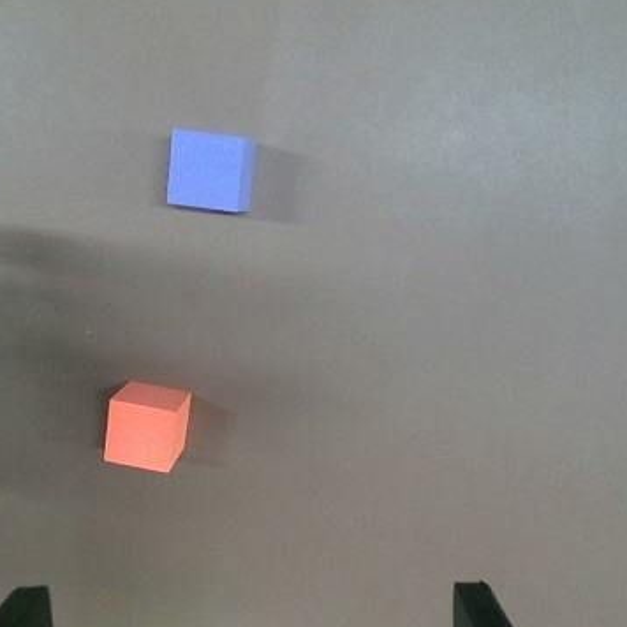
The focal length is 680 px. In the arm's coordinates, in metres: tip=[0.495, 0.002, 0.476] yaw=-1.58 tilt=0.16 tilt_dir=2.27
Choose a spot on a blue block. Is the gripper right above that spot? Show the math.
Blue block: pixel (210, 164)
Going straight down, the gripper lands at: (343, 300)
Gap right in the image ≈ -0.106 m
Gap up in the image ≈ 0.120 m
Image right, in the arm's axes = (cos(yaw), sin(yaw)) = (cos(-1.58), sin(-1.58)) = (-0.009, -1.000)
Image up, in the arm's axes = (-sin(yaw), cos(yaw)) = (1.000, -0.009)
Move = gap right · image right + gap up · image up = -0.106 · (-0.009, -1.000) + 0.120 · (1.000, -0.009) = (0.121, 0.105) m
New position = tip + move = (0.495, 0.002) + (0.121, 0.105) = (0.616, 0.107) m
Length of the move = √(0.121² + 0.105²) = 0.160 m
Lined up (within 0.02 m)? 0.160 ≥ 0.02, so no
